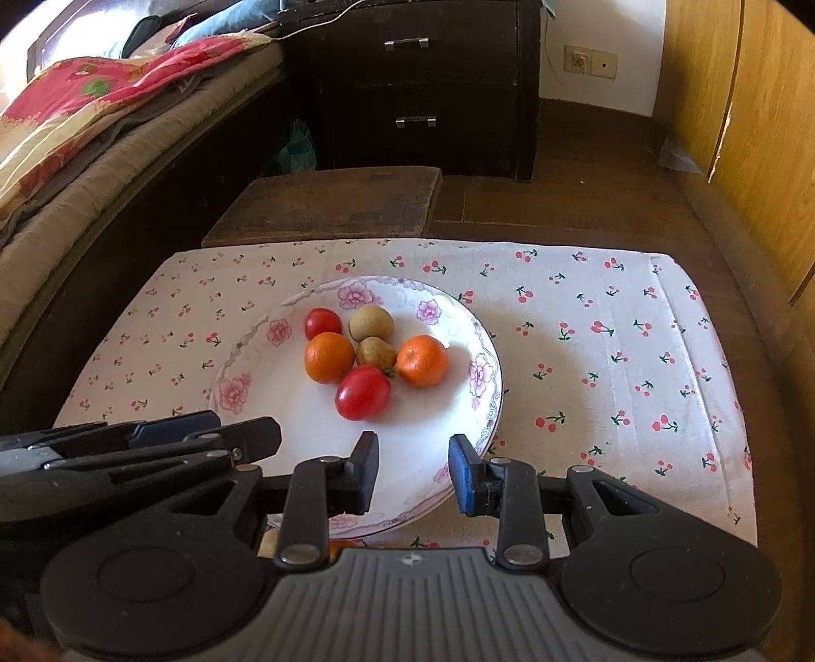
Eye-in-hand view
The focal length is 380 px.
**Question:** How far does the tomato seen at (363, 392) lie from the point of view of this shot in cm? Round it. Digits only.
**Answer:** 22

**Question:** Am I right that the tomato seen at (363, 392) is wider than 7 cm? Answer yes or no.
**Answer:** no

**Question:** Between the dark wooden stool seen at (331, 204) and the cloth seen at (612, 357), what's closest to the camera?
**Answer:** cloth

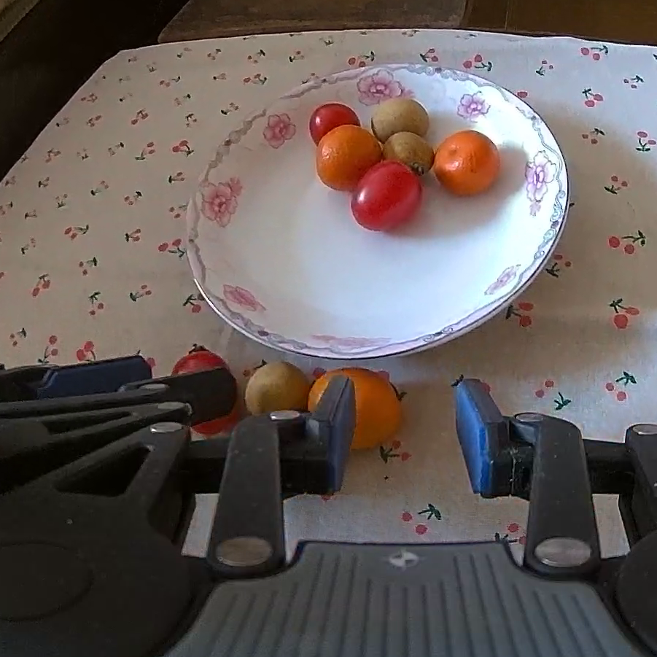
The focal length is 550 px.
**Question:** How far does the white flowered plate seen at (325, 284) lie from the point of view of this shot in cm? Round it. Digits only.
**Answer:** 26

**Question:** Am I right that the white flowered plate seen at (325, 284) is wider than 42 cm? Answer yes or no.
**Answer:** no

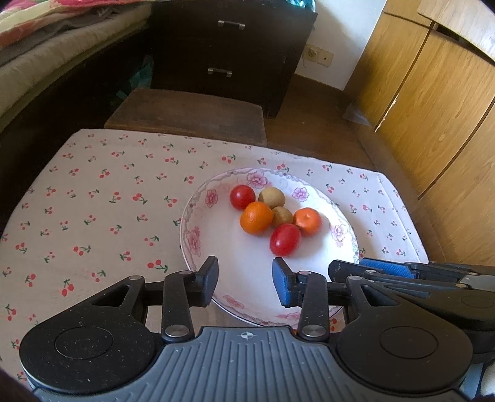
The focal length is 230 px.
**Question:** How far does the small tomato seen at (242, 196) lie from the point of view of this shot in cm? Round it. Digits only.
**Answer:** 25

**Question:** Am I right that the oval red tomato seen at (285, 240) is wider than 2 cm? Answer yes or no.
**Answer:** yes

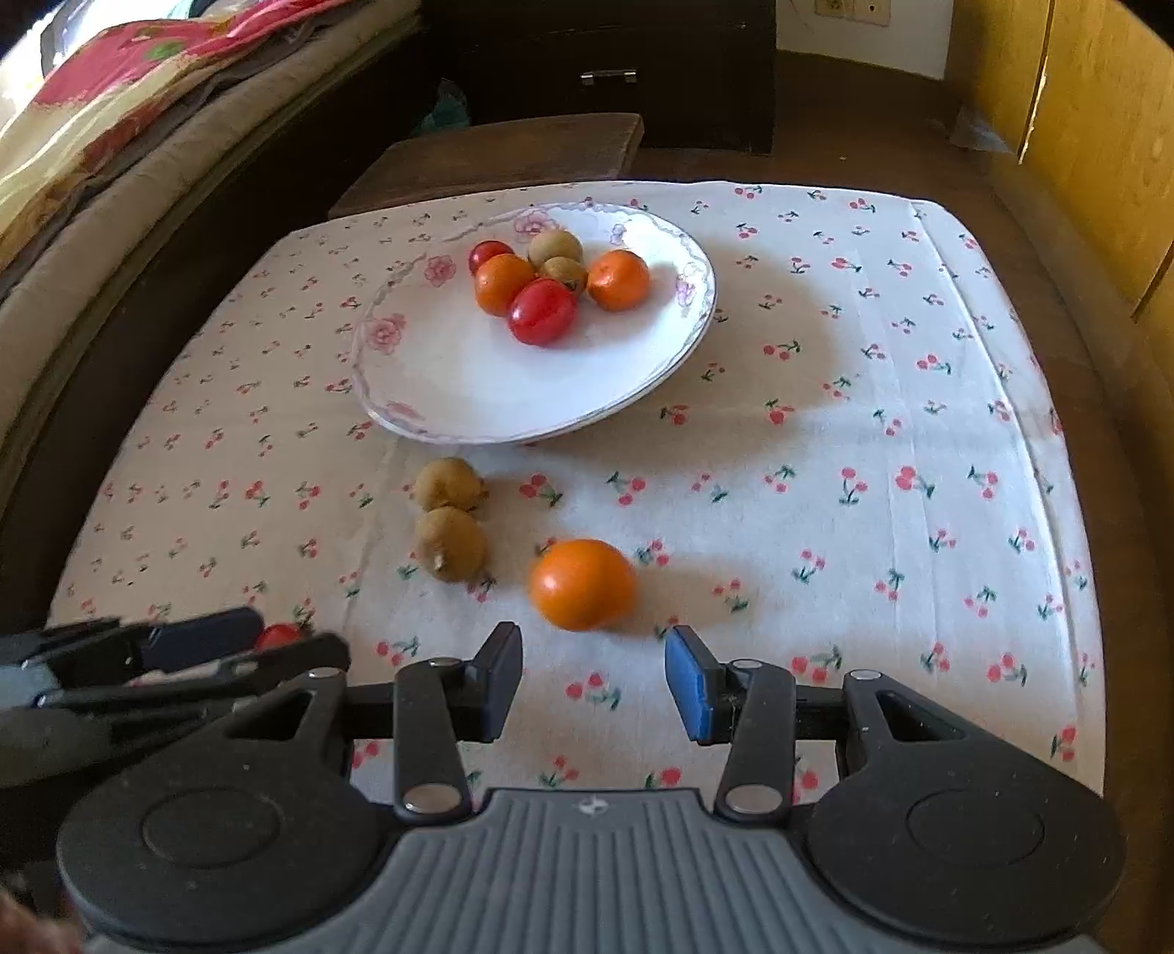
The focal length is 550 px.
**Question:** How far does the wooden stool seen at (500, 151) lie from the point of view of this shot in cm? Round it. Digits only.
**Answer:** 42

